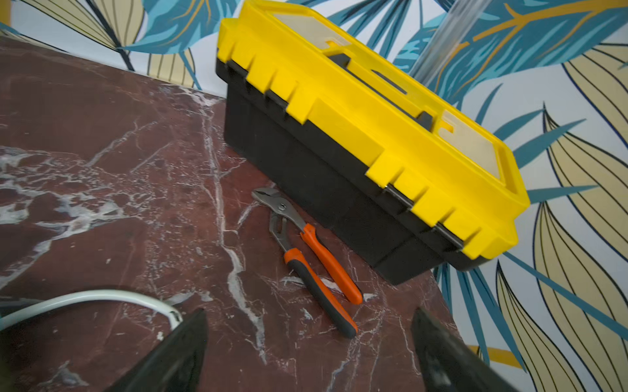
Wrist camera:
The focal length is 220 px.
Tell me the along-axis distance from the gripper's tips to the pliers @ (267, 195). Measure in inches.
8.3 in
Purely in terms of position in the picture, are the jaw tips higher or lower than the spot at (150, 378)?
Higher
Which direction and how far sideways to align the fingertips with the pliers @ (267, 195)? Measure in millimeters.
Left: 60 mm
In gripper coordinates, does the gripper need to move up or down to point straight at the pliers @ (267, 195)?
Down
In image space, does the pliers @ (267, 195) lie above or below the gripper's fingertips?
Above
